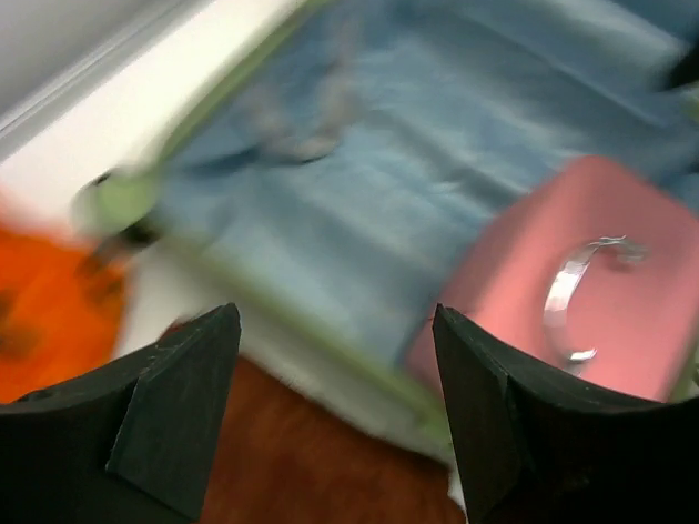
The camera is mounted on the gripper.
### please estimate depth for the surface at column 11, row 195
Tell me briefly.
0.381 m from the camera.

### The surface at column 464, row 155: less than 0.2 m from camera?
no

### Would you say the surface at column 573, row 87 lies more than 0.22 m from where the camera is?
yes

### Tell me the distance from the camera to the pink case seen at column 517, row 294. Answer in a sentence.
I'd say 0.261 m.

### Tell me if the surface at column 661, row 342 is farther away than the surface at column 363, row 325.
no

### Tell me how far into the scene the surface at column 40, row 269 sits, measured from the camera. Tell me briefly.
Roughly 0.309 m.

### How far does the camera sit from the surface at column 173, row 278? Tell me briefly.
Looks like 0.383 m.

